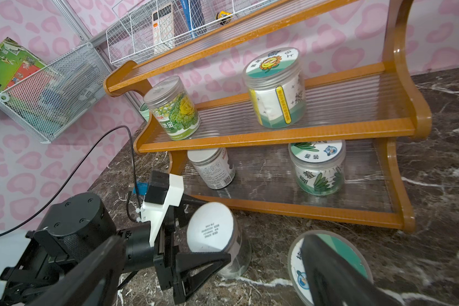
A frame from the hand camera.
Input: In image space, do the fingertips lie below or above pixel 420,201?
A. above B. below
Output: B
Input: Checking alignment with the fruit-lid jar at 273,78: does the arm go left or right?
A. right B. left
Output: A
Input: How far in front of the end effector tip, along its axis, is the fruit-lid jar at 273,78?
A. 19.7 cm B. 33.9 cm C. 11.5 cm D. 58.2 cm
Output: A
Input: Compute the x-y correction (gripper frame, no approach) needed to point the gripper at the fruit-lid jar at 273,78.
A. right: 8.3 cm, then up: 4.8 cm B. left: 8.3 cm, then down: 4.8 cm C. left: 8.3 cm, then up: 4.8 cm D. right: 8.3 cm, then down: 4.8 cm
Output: A
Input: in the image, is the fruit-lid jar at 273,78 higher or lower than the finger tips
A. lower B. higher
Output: B
